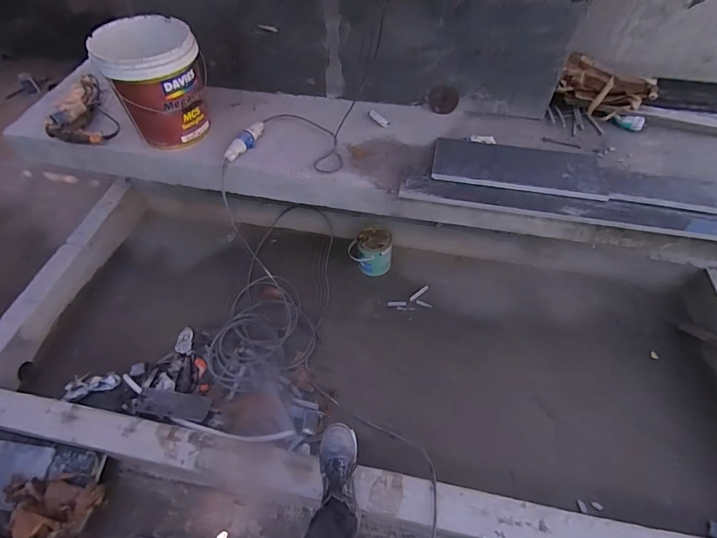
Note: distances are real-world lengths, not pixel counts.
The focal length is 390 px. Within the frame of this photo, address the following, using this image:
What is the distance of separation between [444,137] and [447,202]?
33.2 cm

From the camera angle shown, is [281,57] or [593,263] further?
[593,263]

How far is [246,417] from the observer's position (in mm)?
1533

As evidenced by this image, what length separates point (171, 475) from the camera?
149.0cm

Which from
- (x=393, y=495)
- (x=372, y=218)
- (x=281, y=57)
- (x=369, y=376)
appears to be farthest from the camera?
(x=372, y=218)

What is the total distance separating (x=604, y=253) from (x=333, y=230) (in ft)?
4.126

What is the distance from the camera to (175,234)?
7.180 feet

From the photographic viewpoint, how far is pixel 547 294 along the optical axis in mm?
1907

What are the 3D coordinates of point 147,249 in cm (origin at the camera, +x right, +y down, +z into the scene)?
(-113.0, -10.6, 210.5)

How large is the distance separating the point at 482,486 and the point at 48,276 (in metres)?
2.030

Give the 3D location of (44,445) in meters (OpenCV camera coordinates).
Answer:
(-1.125, 0.632, 1.405)

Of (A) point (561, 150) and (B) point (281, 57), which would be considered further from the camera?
(B) point (281, 57)

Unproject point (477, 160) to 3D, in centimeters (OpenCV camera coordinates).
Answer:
(38.3, -34.8, 126.3)

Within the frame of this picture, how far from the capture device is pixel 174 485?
146.3 centimetres

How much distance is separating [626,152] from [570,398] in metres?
1.056

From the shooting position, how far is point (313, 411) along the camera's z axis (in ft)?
5.156

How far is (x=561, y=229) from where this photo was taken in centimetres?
124.2

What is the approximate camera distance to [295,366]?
1.703 metres

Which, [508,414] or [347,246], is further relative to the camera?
[347,246]

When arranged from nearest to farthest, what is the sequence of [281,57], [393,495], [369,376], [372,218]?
[393,495], [281,57], [369,376], [372,218]

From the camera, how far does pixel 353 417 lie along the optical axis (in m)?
1.546

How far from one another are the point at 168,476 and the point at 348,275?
1.116 m

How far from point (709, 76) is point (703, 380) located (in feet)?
3.775
